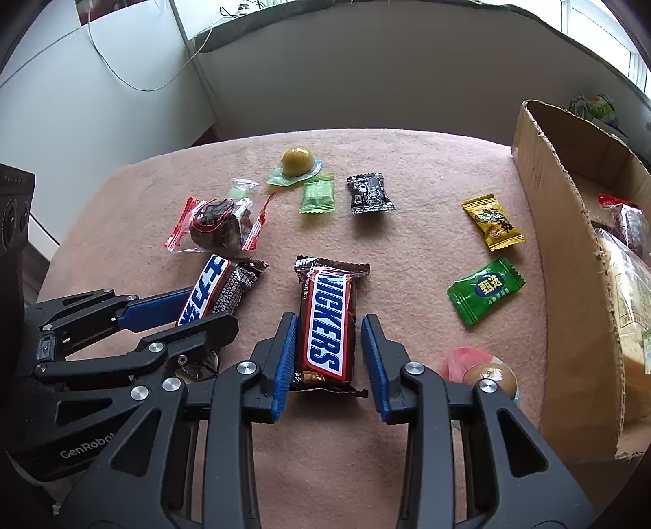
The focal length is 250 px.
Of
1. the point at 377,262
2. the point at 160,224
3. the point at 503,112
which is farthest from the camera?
the point at 503,112

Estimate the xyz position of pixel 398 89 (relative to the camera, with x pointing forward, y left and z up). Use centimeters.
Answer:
(51.1, -18.1, 42.2)

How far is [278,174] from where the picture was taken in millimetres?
204

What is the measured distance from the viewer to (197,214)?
0.510ft

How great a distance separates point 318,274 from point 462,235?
94mm

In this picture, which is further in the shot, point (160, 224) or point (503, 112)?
point (503, 112)

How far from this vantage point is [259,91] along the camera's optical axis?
1.920 ft

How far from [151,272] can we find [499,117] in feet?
2.582

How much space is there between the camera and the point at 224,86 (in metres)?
0.578

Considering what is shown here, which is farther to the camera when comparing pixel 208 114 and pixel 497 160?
pixel 208 114

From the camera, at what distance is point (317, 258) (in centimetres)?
14.2

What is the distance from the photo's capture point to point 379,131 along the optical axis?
225 mm

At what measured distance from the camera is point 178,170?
26.1cm

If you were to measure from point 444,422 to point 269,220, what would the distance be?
0.531ft

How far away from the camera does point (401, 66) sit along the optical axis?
17.97 inches

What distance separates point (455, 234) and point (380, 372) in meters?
0.105

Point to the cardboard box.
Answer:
(570, 261)

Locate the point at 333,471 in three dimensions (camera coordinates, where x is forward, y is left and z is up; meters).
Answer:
(0.083, -0.003, -0.096)
